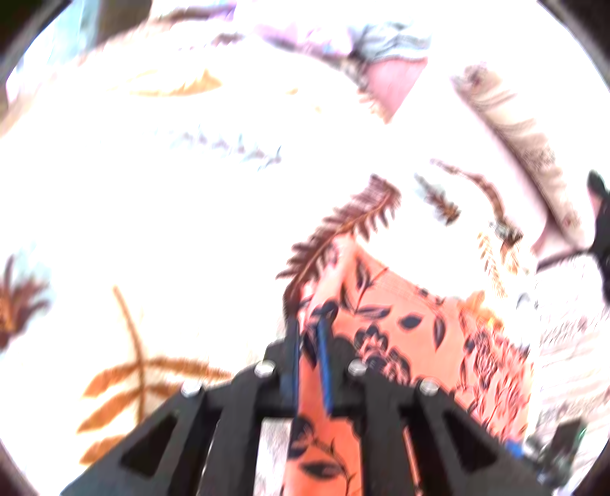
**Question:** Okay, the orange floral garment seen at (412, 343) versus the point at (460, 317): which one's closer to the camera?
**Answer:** The orange floral garment seen at (412, 343) is nearer.

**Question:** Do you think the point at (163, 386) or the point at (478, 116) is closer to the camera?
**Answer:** Pretty sure it's the point at (163, 386).

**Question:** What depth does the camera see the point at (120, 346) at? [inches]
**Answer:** Somewhere near 3.5 inches.

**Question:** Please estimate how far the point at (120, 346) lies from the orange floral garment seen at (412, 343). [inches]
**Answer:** It comes to 7.4 inches.

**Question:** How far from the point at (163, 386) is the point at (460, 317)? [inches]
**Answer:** Around 9.7 inches.

